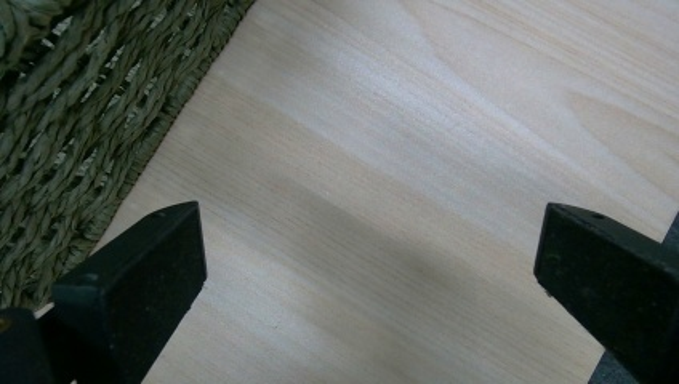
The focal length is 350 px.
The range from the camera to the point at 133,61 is 11 centimeters.
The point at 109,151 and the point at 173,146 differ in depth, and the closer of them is the point at 109,151.
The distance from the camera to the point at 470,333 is 14 centimeters.
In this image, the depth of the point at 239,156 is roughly 15 centimeters.
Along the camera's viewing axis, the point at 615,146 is 14 centimeters out.
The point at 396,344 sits 14 centimeters from the camera.
